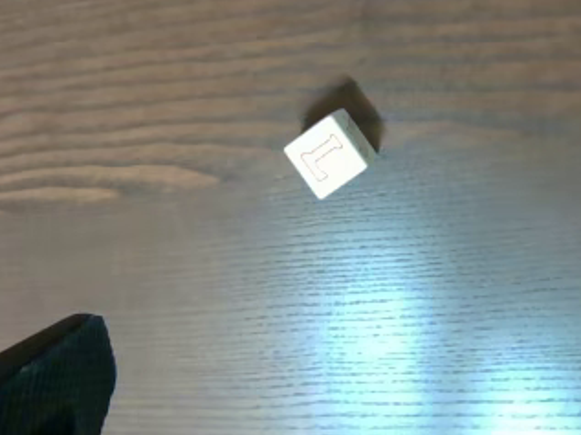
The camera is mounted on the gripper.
Q: Is the white block @ <330, 153> small enough across to fit a 0.051 m opening?
A: yes
Q: Estimate how far from the lens the white block @ <330, 153> is. (Unit: m) Just the number.
A: 0.279
